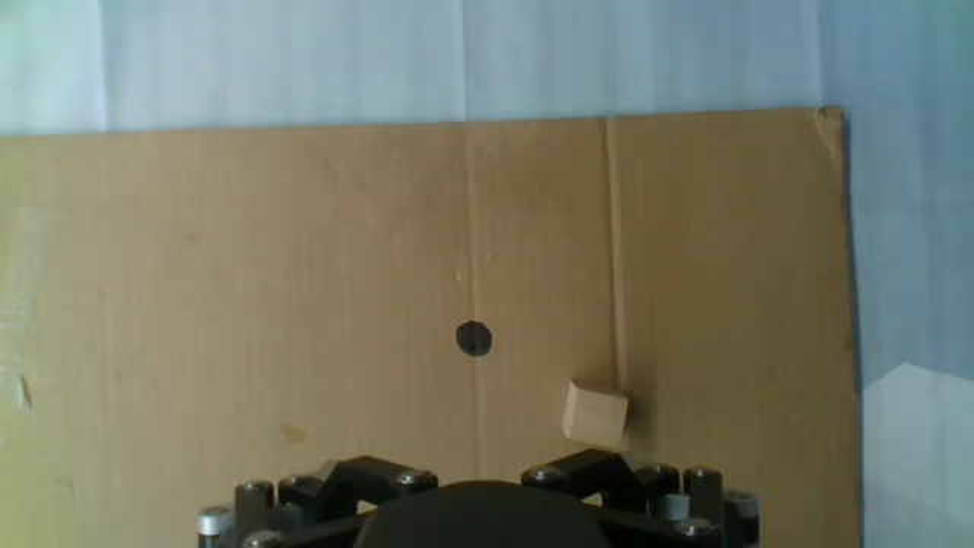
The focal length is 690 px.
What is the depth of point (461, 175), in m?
0.417
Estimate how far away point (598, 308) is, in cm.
41.7
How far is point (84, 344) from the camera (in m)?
0.410
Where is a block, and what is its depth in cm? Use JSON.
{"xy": [597, 405], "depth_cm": 39.7}
